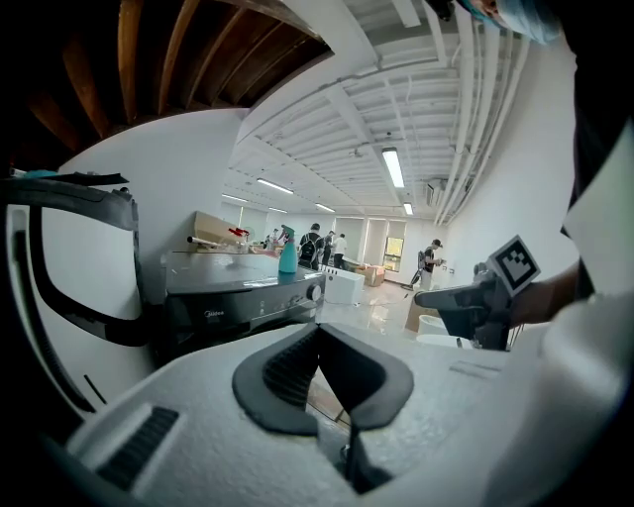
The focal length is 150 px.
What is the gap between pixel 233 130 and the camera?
4.492 feet

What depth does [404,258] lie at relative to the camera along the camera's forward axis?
16.070 ft

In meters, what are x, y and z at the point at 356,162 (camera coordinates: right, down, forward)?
(0.784, -1.740, 2.682)

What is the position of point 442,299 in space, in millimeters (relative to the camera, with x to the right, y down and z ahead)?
(185, 73, 177)

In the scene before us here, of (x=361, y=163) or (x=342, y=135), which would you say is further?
(x=361, y=163)

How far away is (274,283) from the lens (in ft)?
1.484

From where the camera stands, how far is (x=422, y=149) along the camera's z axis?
1.757 metres

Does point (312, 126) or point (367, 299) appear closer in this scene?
point (312, 126)

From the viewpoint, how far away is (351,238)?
5223 millimetres

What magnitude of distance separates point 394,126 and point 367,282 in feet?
13.753

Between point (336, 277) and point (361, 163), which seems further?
point (336, 277)

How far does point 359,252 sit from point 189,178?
4.874m

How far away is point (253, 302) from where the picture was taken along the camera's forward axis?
1.264ft

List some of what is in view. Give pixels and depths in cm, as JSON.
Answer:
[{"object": "washer", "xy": [242, 302], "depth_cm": 36.1}]

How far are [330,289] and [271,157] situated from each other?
299.3 centimetres

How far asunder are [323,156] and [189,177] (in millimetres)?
2366

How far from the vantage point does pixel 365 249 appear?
5261 millimetres

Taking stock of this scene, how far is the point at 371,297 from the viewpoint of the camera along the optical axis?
12.101 ft
